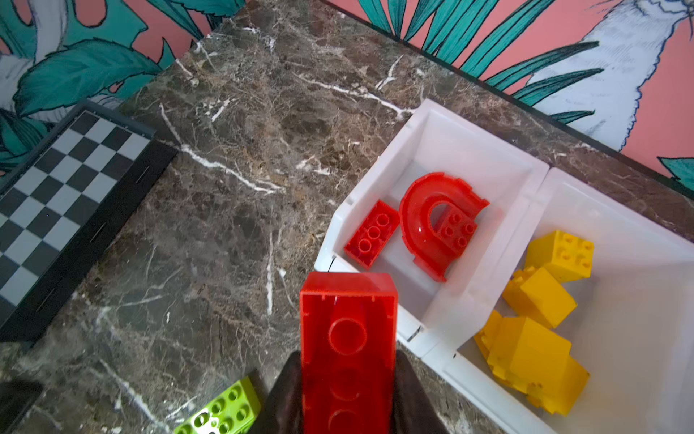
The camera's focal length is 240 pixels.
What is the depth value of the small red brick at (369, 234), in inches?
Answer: The small red brick at (369, 234) lies at roughly 9.9 inches from the camera.
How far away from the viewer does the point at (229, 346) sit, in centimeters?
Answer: Along the camera's viewing axis, the point at (229, 346) is 24.4 centimeters out.
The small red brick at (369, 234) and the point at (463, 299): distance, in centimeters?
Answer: The straight-line distance between the small red brick at (369, 234) and the point at (463, 299) is 10.6 centimeters.
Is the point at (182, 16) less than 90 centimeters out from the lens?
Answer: yes
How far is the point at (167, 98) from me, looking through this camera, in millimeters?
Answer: Relative to the camera, the point at (167, 98) sits at a depth of 356 millimeters.
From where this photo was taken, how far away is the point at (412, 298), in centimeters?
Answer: Relative to the camera, the point at (412, 298) sits at a depth of 24.7 centimeters.
